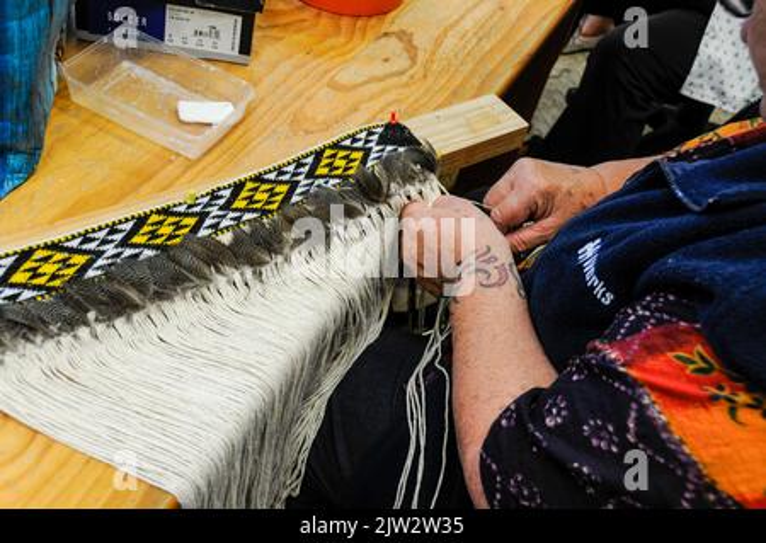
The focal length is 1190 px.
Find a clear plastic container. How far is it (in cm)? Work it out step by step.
Location: (154, 89)
Edges: (67, 60), (240, 118)
Size in pixels = √((240 - 67)² + (118 - 60)²) = 182 px
Actual size ≈ 16.5 cm
Depth = focal length · actual size / size in pixels = 1190 · 16.5 / 182 = 107.9 cm
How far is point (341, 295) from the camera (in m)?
0.949
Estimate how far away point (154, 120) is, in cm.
103.2
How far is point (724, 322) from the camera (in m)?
0.765
